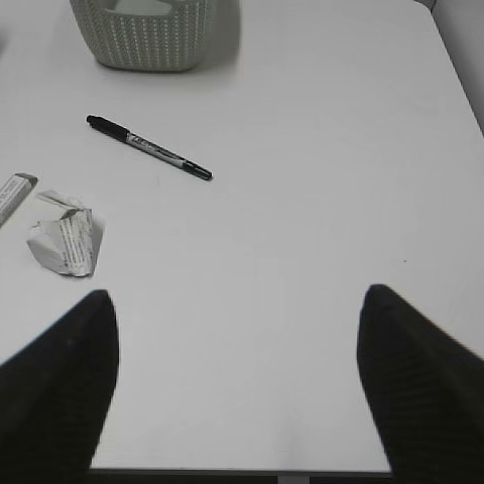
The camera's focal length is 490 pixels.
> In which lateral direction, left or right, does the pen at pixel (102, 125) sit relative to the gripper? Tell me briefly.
Left, I think.
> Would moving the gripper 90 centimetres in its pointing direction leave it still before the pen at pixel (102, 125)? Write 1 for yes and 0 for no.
0
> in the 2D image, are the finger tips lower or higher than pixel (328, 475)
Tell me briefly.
In the 2D image, the finger tips appear higher than pixel (328, 475).
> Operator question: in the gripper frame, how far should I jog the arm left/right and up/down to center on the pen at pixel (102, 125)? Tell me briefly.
The gripper should go 12.6 centimetres left and 3.8 centimetres down.
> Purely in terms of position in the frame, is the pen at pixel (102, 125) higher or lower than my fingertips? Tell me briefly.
In the frame, the pen at pixel (102, 125) appears higher than the fingertips.
